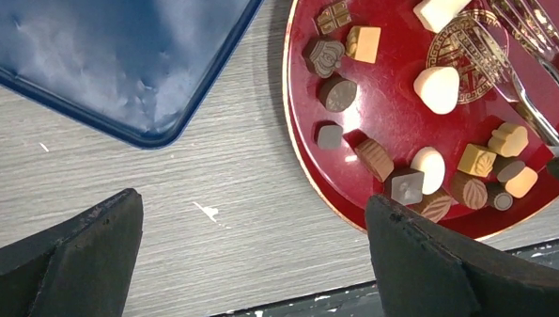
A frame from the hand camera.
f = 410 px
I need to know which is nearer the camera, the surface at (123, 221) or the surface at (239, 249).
surface at (123, 221)
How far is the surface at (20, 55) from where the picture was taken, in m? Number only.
0.232
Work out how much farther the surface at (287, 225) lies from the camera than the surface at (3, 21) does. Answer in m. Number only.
0.107
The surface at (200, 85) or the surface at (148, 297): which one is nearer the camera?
surface at (200, 85)
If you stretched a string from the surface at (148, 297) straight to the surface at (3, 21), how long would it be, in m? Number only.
0.222
